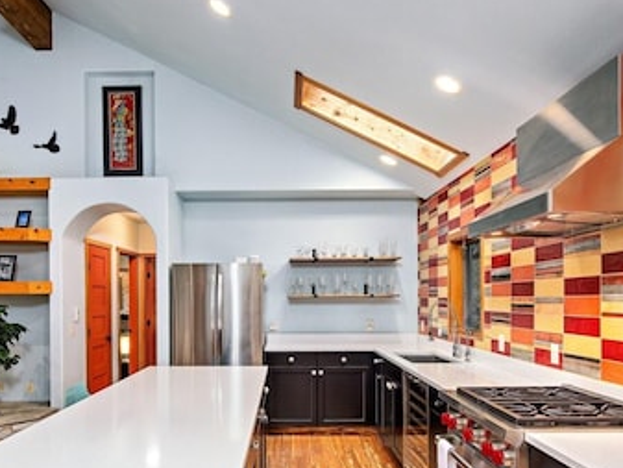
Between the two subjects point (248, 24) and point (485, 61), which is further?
point (248, 24)

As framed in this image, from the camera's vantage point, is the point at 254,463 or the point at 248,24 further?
the point at 248,24

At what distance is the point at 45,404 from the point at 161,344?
1.40 metres

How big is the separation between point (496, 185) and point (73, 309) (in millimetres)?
4155

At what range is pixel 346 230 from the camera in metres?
5.61

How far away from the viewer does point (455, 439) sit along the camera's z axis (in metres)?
2.41

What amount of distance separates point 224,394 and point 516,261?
2.09 metres

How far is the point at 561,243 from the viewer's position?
110 inches

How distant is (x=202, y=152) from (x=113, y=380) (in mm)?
3382

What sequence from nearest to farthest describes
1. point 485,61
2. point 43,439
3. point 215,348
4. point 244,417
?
point 43,439 < point 244,417 < point 485,61 < point 215,348

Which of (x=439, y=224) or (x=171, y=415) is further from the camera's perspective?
(x=439, y=224)

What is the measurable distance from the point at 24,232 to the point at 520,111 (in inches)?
176

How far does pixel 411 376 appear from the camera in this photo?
3326mm

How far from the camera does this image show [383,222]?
564cm

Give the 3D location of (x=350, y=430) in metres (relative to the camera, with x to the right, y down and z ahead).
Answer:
(0.38, 1.94, 4.67)

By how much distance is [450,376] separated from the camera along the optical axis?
302 cm

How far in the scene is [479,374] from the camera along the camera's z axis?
313 centimetres

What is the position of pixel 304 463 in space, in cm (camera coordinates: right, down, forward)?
(-6, 189, 387)

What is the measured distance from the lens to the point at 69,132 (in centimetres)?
541

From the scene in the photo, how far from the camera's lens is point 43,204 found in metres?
5.24

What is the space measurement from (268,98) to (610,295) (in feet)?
11.3

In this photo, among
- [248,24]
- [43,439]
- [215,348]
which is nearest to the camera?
[43,439]

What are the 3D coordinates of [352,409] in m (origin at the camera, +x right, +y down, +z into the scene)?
(0.39, 1.73, 4.67)
